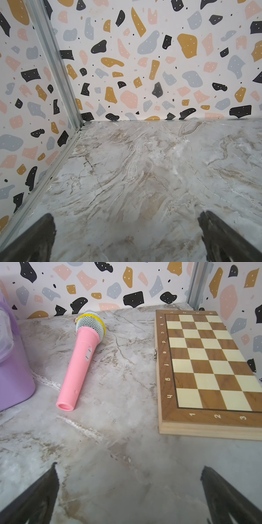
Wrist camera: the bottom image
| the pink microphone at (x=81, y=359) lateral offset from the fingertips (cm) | left: 8 |
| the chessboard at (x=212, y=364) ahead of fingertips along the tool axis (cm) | 13 |
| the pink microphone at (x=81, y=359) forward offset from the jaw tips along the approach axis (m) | 0.15 |
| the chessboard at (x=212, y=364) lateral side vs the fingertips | right |
